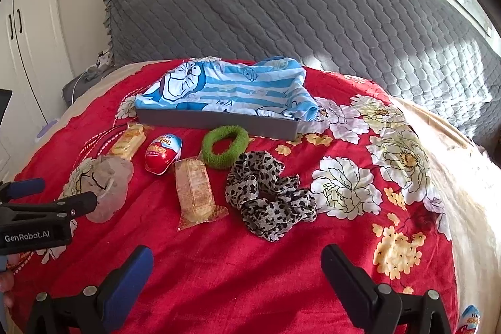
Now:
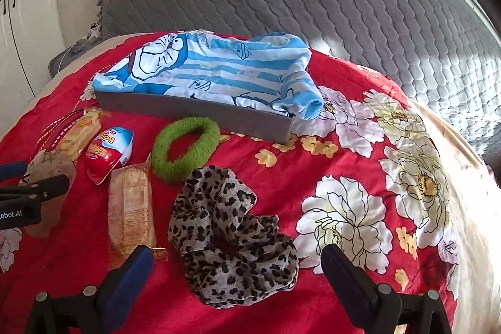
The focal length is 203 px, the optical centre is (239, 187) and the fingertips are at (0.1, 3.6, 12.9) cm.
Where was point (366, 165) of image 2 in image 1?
[355, 149]
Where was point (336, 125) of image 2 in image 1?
[330, 124]
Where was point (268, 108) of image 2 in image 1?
[280, 116]
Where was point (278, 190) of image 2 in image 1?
[294, 168]
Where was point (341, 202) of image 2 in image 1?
[339, 174]
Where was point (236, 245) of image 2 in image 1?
[276, 193]
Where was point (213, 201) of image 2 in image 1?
[256, 171]
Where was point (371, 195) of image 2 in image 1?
[361, 168]
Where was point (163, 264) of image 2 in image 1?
[222, 220]
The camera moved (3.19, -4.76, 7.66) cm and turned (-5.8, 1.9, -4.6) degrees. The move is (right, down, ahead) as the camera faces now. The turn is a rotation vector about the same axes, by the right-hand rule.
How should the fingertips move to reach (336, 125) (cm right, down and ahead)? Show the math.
In image 1: (330, 124)
Lens distortion: significant, but it mostly cancels in the depth
Corrected for the turn = (330, 124) rotated by (5.8, -1.9, 4.6) degrees = (331, 109)
Disparity in y = 109 - 125 = -16 px
Pixels from centre = 109 - 187 = -78 px
Depth = (focal length * move down - pixels from centre * move ahead) / disparity = (203 * (-4.76) - (-78) * 7.66) / (-16) = (-966.28 - (-597.48)) / (-16) = -368.8 / (-16) = 23.1 cm
Right of the camera ~ 12.5 cm
Down from the camera ~ -8.0 cm
From the fingertips = (right, down, depth) - fingertips = (12.5, -8.0, 23.1) - (0.1, 3.6, 12.9) = (12.4, -11.6, 10.2) cm
Between the fingers? no
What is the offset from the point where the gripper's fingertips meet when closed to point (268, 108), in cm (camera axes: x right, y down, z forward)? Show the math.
In image 1: (280, 116)
Lens distortion: too large to triangulate
Depth ~ 19.1 cm
Right of the camera ~ 2.9 cm
Down from the camera ~ -7.8 cm
From the fingertips = (right, down, depth) - fingertips = (2.9, -7.8, 19.1) - (0.1, 3.6, 12.9) = (2.8, -11.4, 6.2) cm
Between the fingers? no
